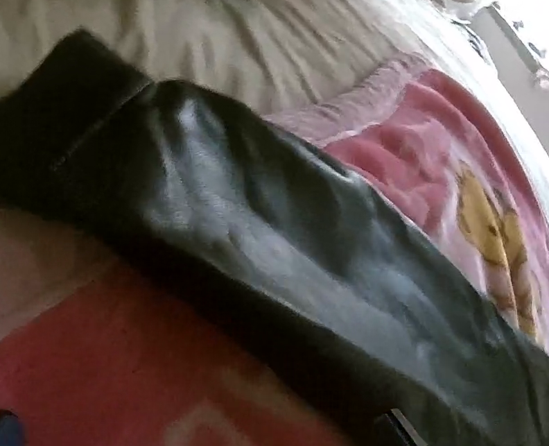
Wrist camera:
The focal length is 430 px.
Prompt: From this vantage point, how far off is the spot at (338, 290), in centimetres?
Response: Roughly 17.4 centimetres.

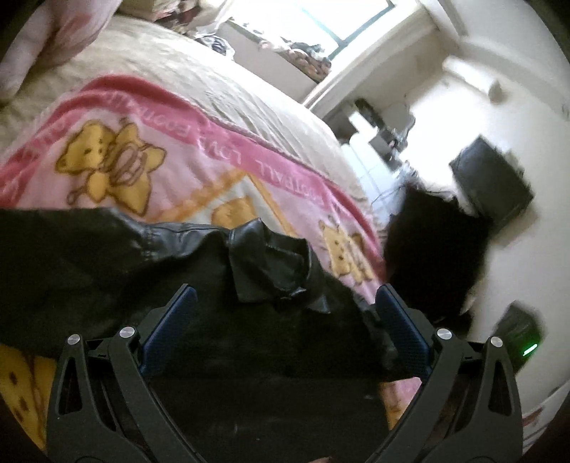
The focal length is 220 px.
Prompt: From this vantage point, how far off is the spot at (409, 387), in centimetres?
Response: Roughly 40.2 centimetres.

